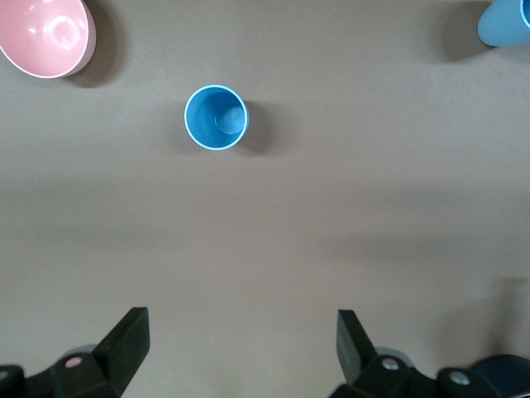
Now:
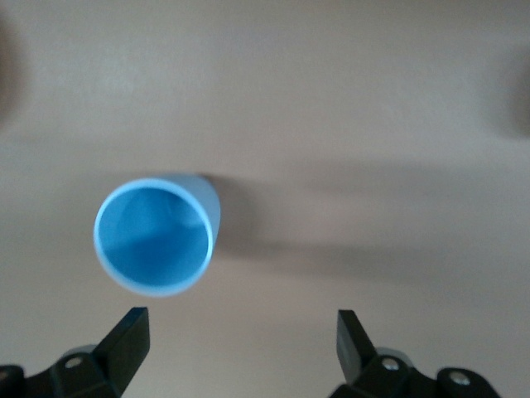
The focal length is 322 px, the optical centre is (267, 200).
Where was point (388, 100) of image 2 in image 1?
[349, 45]
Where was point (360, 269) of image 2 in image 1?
[339, 159]
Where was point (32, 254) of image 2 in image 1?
[130, 159]
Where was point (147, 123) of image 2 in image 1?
[201, 69]
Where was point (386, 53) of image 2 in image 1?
[345, 15]
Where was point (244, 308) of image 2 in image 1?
[265, 190]
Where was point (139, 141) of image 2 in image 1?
[196, 81]
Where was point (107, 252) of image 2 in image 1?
[189, 127]
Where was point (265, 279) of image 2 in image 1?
[277, 169]
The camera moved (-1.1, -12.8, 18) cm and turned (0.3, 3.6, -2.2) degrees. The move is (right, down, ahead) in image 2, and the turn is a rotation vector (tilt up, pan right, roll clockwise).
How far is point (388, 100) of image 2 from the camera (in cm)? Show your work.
In image 1: (349, 45)
Lens distortion: small
Without the rotation = (349, 45) rotated by (-0.3, -3.6, 2.2) degrees = (333, 52)
Shift in x = 333 - 388 = -55 px
Pixels from centre = 333 - 267 = 66 px
Depth = (focal length * move right - pixels from centre * move ahead) / shift = (322 * (-1.1) - 66 * 18) / (-55) = (-354.2 - 1188) / (-55) = -1542.2 / (-55) = 28.0 cm
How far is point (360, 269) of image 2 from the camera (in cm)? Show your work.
In image 1: (339, 159)
Lens distortion: small
Without the rotation = (339, 159) rotated by (-0.3, -3.6, 2.2) degrees = (319, 164)
Shift in y = 164 - 269 = -105 px
Pixels from centre = 164 - 200 = -36 px
Depth = (focal length * move down - pixels from centre * move ahead) / shift = (322 * (-12.8) - (-36) * 18) / (-105) = (-4121.6 - (-648)) / (-105) = -3473.6 / (-105) = 33.1 cm
